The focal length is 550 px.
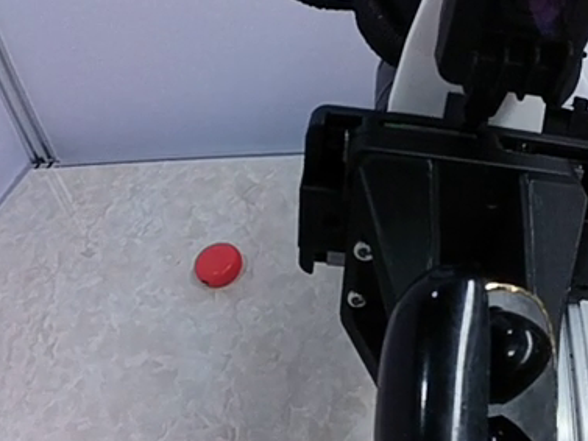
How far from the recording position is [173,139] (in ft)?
2.678

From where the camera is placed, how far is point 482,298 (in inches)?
3.37

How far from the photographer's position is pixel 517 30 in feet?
0.361

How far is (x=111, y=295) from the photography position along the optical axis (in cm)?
56.5

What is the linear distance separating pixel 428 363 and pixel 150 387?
43.1 cm

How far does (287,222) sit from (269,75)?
22.6 centimetres

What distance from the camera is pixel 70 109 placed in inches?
32.42

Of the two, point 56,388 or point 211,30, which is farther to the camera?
point 211,30

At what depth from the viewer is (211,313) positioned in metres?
0.516

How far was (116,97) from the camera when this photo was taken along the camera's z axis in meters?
0.790

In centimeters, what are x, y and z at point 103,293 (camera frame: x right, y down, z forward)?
(-20.6, 7.8, 57.1)

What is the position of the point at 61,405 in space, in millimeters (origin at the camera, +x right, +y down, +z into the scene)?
(-220, 171, 466)

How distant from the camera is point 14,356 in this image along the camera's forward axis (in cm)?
52.7

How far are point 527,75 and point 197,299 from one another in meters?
0.455

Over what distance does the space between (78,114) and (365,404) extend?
2.152ft

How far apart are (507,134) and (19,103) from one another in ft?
2.810

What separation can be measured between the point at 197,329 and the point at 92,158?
500 millimetres

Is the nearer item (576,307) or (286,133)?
(576,307)

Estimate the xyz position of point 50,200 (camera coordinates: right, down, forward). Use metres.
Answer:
(-0.349, -0.028, 0.739)

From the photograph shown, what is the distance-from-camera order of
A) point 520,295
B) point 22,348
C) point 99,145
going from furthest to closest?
point 99,145, point 22,348, point 520,295

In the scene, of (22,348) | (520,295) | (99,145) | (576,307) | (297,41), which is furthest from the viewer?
(99,145)

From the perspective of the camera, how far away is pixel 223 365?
0.468m
